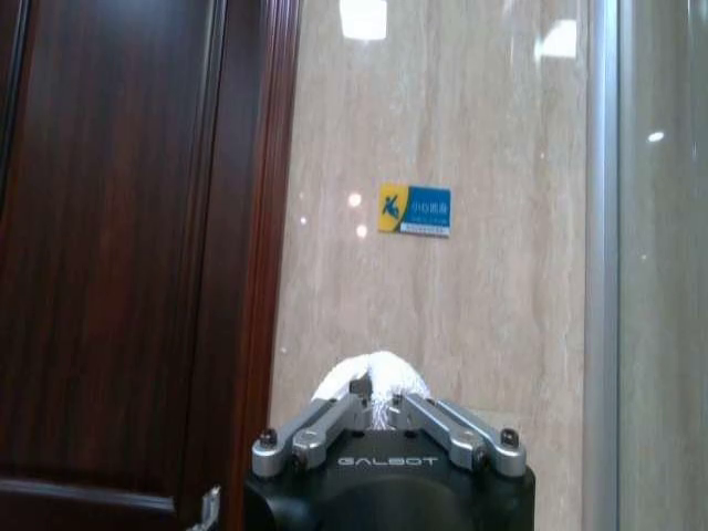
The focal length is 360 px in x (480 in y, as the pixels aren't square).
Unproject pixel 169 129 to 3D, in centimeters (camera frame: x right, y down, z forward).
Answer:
(-38.2, -21.9, 72.6)

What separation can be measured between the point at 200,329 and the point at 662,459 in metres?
0.774

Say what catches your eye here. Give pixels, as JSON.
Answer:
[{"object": "towel", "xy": [374, 383]}]

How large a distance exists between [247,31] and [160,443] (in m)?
0.631

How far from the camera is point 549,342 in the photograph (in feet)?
1.862

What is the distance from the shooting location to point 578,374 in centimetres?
56.1

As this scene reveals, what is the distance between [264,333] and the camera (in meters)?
0.564

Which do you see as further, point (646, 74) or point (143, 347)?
point (143, 347)

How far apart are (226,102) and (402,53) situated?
14.19 inches

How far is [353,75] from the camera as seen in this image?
615 millimetres

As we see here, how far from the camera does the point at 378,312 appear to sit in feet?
1.901

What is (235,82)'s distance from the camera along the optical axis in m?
0.728

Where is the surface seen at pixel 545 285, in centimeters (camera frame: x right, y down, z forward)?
(30.2, 1.5, 57.6)

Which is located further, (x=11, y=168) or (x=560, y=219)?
(x=11, y=168)

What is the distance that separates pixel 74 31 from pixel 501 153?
2.887 feet

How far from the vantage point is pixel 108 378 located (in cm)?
68.3

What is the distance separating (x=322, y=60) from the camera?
2.031ft
